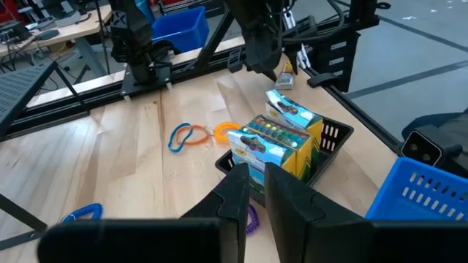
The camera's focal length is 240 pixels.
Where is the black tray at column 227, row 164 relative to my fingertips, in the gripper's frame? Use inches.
The fingertips will meet the black tray at column 227, row 164 after a gripper-frame move of 0.9 inches left, 3.4 inches down and 7.1 inches forward.
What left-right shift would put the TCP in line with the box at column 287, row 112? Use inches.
The off-center distance of the box at column 287, row 112 from the gripper centerline is 1.9 inches right.
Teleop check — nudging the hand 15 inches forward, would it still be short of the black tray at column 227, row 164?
No
